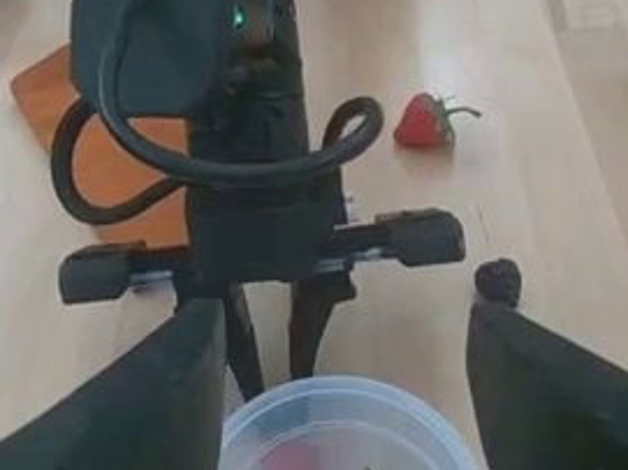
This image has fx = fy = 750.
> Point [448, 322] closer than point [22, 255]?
Yes
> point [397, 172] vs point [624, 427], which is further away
Point [397, 172]
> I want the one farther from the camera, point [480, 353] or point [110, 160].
Point [110, 160]
